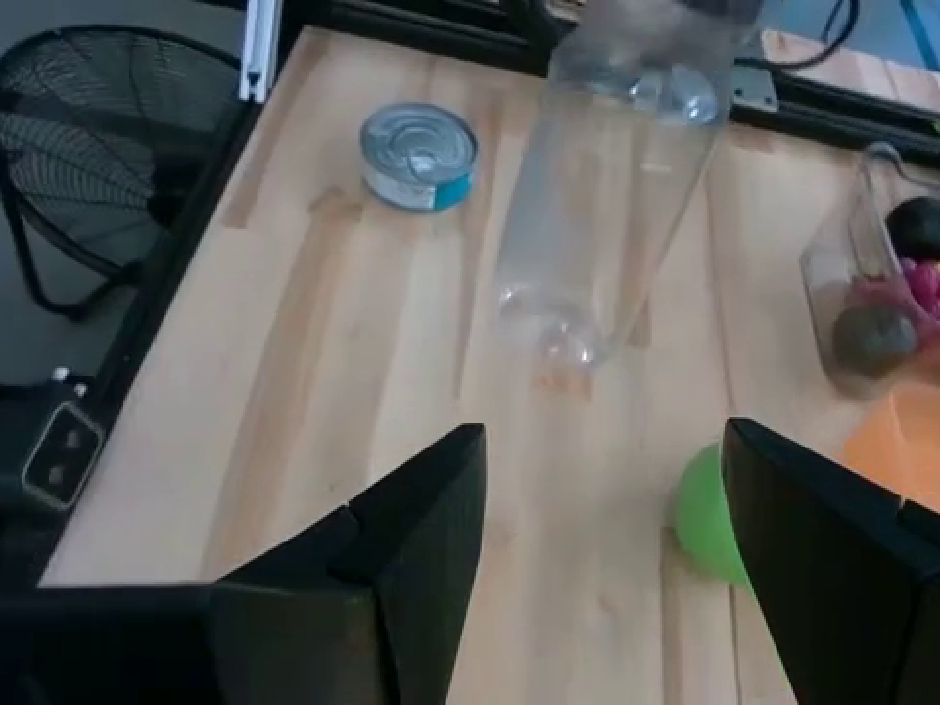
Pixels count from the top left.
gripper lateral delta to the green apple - Right by 0.067 m
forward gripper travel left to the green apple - 0.191 m
